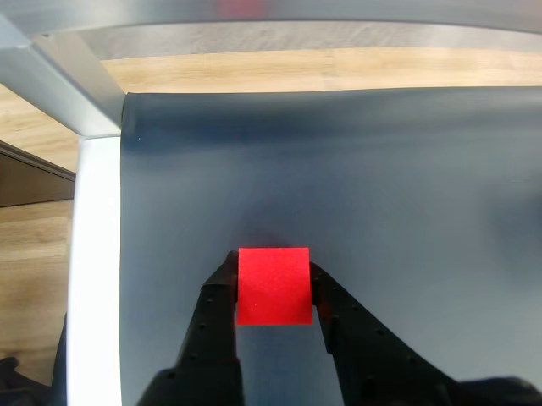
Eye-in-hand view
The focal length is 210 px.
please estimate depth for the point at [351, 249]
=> 15.6cm
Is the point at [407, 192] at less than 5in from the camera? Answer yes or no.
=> no
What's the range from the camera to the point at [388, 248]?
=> 15.7cm
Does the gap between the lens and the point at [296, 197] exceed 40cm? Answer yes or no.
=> no
